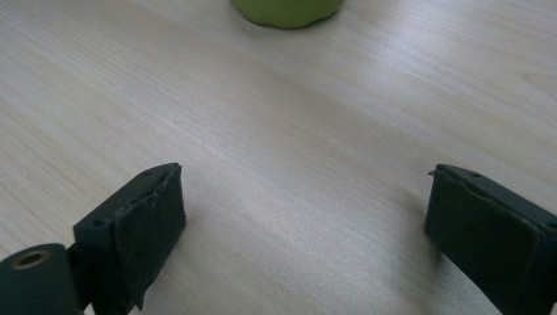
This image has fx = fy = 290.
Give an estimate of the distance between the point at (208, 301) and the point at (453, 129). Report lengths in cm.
11.7 centimetres
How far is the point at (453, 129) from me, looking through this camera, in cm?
12.0 centimetres
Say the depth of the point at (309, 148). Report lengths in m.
0.116 metres
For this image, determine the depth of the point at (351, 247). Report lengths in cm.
9.8 centimetres
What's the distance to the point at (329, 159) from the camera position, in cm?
11.4 centimetres
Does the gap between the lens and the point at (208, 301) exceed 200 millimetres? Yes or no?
no
